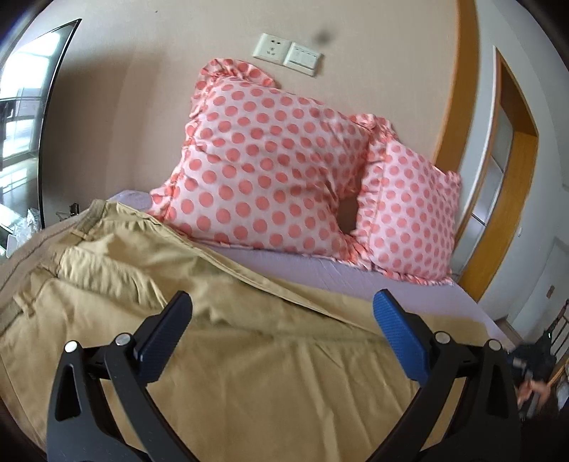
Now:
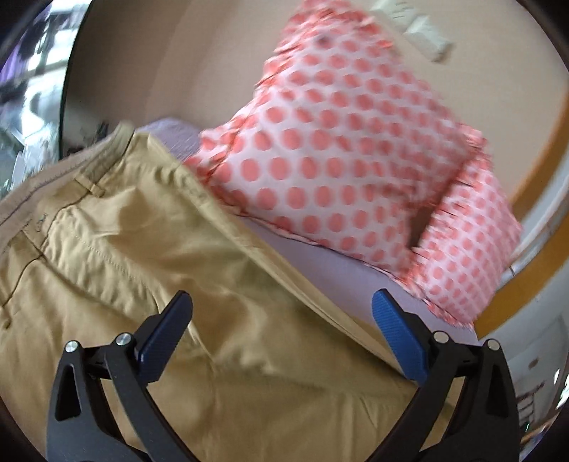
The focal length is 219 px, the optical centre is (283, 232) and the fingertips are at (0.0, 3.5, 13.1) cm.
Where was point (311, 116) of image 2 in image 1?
[219, 157]
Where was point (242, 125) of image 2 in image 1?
[177, 179]
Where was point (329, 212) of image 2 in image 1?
[252, 221]
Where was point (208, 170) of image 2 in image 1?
[161, 215]
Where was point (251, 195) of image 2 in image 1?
[192, 224]
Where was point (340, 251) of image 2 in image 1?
[274, 249]
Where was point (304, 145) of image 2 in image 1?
[218, 178]
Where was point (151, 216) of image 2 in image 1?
[127, 247]
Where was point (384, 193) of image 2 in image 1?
[294, 194]
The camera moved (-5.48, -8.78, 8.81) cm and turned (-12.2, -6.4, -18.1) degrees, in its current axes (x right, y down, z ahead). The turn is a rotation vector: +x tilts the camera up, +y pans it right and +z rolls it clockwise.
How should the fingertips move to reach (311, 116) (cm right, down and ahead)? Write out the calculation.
In image 1: (219, 157)
Lens distortion: too large to triangulate
Depth by eye ≈ 26.7 cm
Right of the camera ≈ 3.8 cm
Down from the camera ≈ -15.8 cm
From the fingertips = (right, down, depth) - fingertips = (3.8, -15.8, 26.7) - (0.0, 3.5, 13.1) = (3.8, -19.3, 13.6) cm
Is that point where the fingertips would close? no
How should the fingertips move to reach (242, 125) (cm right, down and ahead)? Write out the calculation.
In image 1: (177, 179)
Lens distortion: too large to triangulate
Depth by eye ≈ 28.2 cm
Right of the camera ≈ -5.9 cm
Down from the camera ≈ -15.3 cm
From the fingertips = (right, down, depth) - fingertips = (-5.9, -15.3, 28.2) - (0.0, 3.5, 13.1) = (-5.9, -18.8, 15.1) cm
Is that point where the fingertips would close? no
